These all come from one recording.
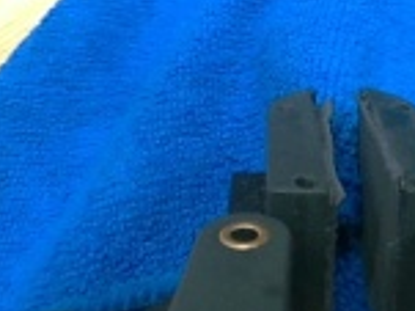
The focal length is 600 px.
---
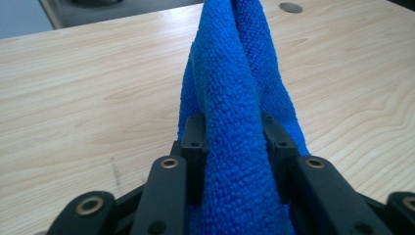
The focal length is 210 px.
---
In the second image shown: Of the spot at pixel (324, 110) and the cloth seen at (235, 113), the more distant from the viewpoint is the spot at pixel (324, 110).
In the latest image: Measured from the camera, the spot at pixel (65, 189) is 18 cm away.
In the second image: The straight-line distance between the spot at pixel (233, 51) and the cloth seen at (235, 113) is 3 cm.
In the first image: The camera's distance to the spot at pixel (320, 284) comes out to 8 cm.
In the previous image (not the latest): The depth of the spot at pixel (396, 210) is 8 cm.
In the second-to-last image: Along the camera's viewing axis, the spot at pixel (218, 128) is 14 cm out.
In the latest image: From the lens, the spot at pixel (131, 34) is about 33 cm away.
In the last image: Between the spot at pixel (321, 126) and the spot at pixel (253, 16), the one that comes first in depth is the spot at pixel (253, 16).
